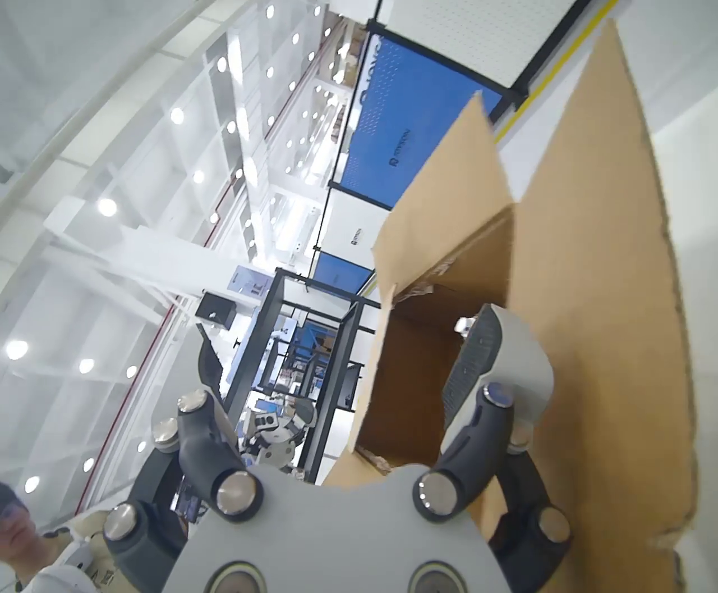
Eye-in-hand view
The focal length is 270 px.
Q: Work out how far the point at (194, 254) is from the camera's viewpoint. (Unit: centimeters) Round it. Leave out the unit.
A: 389
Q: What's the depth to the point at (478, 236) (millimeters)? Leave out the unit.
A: 248
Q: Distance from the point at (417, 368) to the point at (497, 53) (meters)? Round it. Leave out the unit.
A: 2.28
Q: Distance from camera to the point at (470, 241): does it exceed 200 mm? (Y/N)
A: Y
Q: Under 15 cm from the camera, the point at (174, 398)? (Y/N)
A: Y
